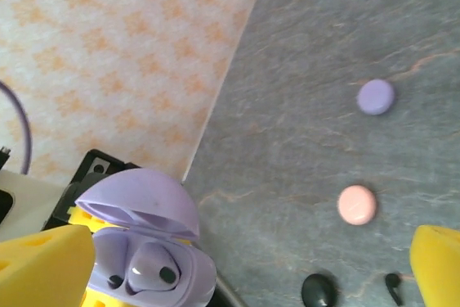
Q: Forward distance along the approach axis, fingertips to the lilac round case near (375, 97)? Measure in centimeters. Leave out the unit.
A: 32.9
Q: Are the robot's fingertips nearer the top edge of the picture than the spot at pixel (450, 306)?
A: yes
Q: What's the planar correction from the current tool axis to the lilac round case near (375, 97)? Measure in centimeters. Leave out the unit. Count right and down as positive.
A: [16.7, 8.9]
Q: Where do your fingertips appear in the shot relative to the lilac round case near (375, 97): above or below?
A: below
